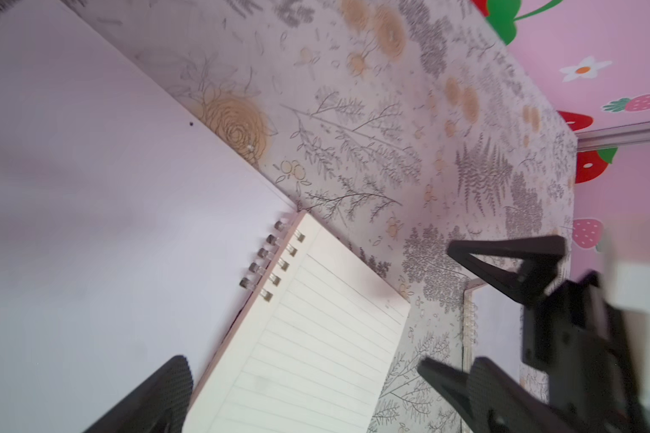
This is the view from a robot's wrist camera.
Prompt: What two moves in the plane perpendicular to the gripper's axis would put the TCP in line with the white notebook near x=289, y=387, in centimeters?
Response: To center the white notebook near x=289, y=387 on the tool axis, the gripper moves 3.1 centimetres to the left and 9.5 centimetres down.

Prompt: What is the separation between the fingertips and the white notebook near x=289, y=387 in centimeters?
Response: The white notebook near x=289, y=387 sits 11.3 centimetres from the gripper's fingertips.

